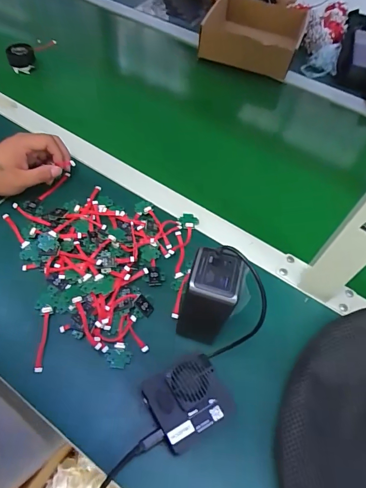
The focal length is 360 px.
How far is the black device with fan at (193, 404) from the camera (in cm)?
37.4
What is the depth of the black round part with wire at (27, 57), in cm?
73.6
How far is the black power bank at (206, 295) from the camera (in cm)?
39.1
